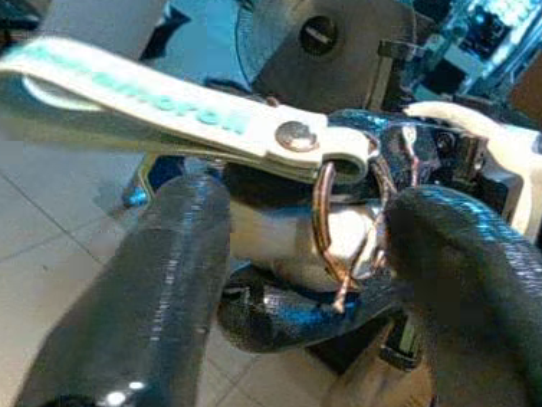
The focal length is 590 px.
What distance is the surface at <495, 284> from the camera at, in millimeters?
About 72 mm.

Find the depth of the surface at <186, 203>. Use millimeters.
The surface at <186, 203> sits about 87 mm away.

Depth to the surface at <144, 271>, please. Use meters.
0.068 m from the camera.

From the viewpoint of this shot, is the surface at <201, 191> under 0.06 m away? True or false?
False

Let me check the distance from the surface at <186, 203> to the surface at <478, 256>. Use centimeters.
Roughly 4.1 cm.

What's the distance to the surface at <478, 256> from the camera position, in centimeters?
I'd estimate 7.7 cm.

